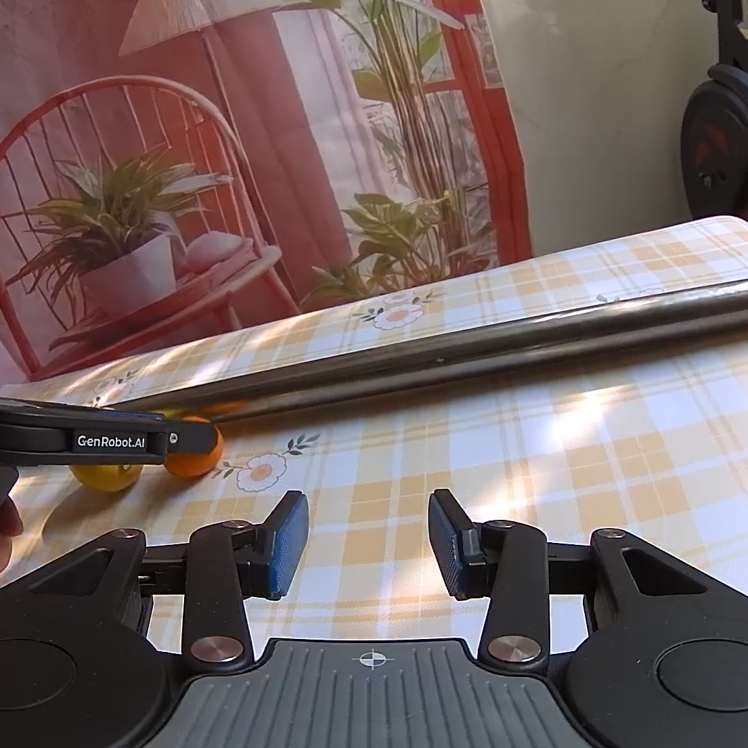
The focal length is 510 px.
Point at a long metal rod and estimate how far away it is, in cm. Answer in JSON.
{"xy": [500, 347], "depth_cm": 27.5}
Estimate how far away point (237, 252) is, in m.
0.722
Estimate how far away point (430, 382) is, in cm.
28.9
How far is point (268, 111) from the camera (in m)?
0.651
